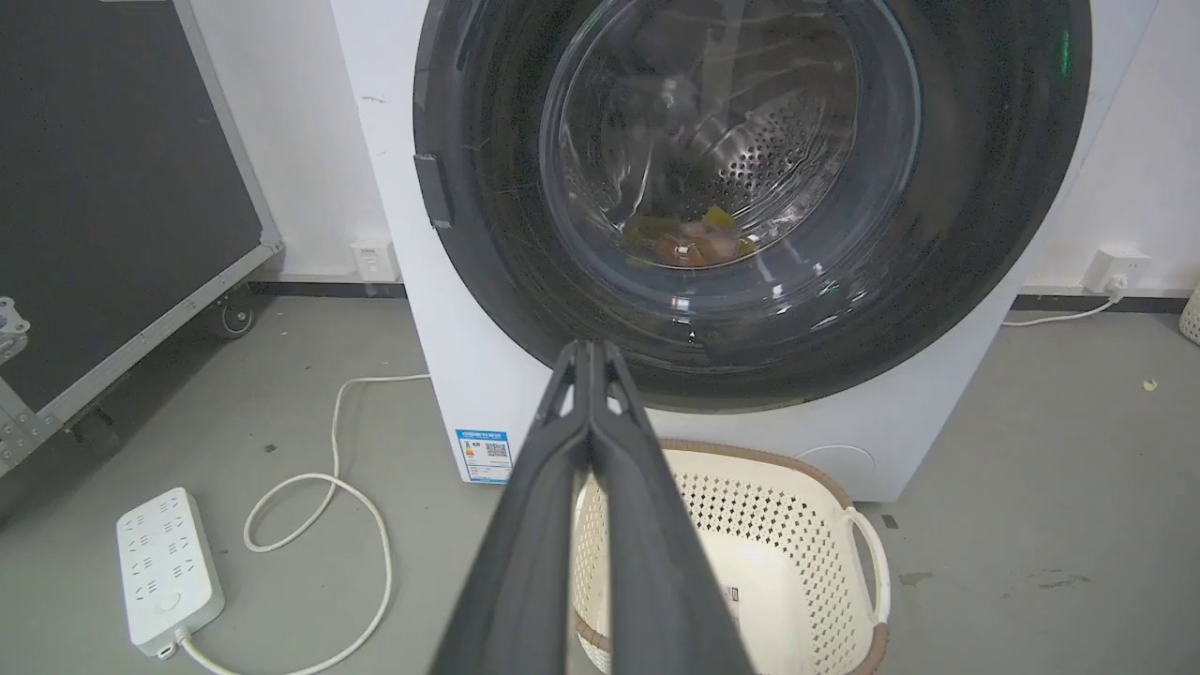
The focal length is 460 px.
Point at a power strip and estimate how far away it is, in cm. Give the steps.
Location: (169, 573)
Edges: (123, 586), (213, 561)
Size in pixels = √((213 − 123)² + (586 − 561)²) = 93 px
True size ≈ 11.5 cm
Depth = focal length × true size ÷ size in pixels = 460 × 11.5 ÷ 93 = 56.9 cm
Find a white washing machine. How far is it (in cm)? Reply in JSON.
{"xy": [731, 184], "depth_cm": 42.5}
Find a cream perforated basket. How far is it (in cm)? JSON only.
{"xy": [776, 518], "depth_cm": 57.6}
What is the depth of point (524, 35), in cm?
33.8
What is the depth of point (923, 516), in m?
0.638
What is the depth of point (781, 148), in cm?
40.2
